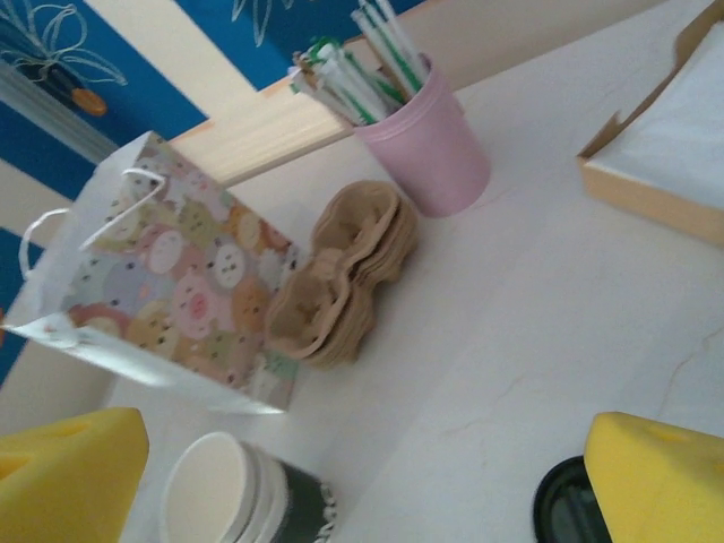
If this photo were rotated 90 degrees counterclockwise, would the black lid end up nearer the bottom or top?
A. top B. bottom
A.
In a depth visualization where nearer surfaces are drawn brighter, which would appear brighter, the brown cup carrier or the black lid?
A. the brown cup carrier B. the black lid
B.
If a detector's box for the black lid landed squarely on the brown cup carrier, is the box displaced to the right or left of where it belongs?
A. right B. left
B.
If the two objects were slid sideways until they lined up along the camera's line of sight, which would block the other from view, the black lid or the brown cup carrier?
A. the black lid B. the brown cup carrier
A.
